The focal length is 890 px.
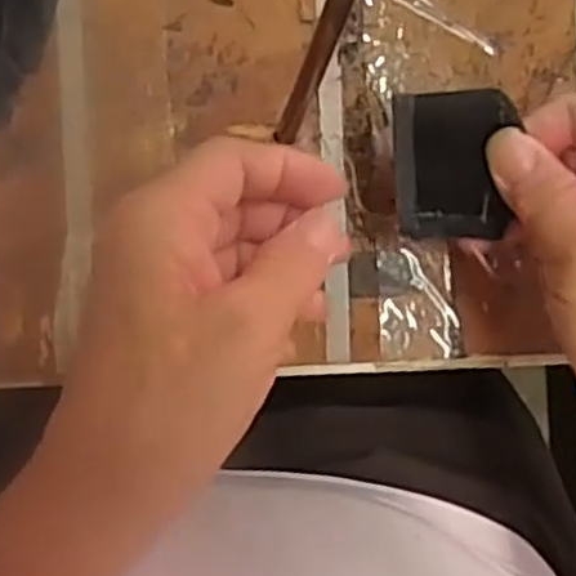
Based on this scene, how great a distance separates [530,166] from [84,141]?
0.165 meters

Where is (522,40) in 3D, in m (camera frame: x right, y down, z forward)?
(0.095, -0.100, 0.355)

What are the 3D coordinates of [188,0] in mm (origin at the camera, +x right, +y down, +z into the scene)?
(-39, -112, 340)

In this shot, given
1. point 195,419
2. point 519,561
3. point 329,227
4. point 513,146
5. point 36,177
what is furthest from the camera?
point 519,561

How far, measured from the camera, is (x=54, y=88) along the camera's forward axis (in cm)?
33.4

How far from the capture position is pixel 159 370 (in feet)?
0.701

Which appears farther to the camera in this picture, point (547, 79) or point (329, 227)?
point (547, 79)

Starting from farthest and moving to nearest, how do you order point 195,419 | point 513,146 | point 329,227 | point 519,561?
point 519,561 → point 513,146 → point 329,227 → point 195,419

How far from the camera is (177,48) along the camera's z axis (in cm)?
34.0

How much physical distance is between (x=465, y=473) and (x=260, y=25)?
23.2cm

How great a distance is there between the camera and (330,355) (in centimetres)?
34.5

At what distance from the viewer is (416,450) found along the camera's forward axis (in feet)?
1.415

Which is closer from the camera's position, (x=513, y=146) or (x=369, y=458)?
(x=513, y=146)

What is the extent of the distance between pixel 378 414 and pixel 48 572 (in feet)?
0.789

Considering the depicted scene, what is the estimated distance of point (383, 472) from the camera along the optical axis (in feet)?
1.362

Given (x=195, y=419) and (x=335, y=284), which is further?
(x=335, y=284)

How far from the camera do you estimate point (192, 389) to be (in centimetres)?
21.3

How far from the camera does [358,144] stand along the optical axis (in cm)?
34.8

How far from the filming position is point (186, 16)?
1.114 ft

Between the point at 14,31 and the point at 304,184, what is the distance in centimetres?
13.7

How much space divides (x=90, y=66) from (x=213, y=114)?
0.050m

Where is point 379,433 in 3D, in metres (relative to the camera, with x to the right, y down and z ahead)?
(0.044, 0.069, 0.425)
